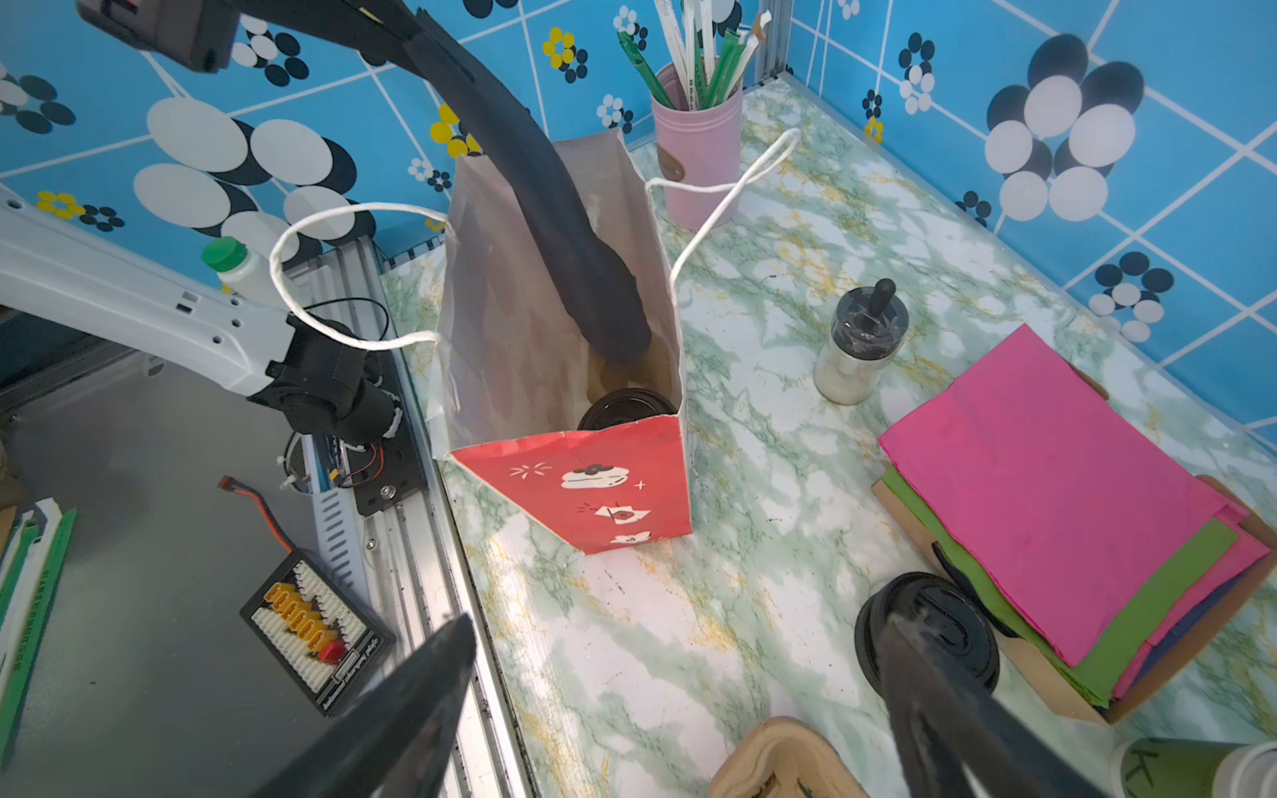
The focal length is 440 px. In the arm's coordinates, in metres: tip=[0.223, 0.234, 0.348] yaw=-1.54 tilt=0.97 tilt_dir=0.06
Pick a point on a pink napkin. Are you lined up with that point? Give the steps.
Pink napkin: at (1066, 503)
Going straight down, the gripper lands at: (689, 646)
Gap right in the picture ≈ 0.313 m
Gap up in the picture ≈ 0.092 m
Picture right, in the arm's axes = (cos(yaw), sin(yaw)) = (cos(-1.54), sin(-1.54)) = (0.031, -1.000)
Picture up, in the arm's axes = (-sin(yaw), cos(yaw)) = (1.000, 0.031)
Move = gap right * picture right + gap up * picture up = 0.313 * (0.031, -1.000) + 0.092 * (1.000, 0.031) = (0.102, -0.310) m
New position = tip + move = (0.223, 0.234) + (0.102, -0.310) = (0.325, -0.076) m
Distance to move = sqrt(0.102^2 + (-0.310)^2) = 0.326 m
Lined up (within 0.02 m)? 0.326 >= 0.02, so no
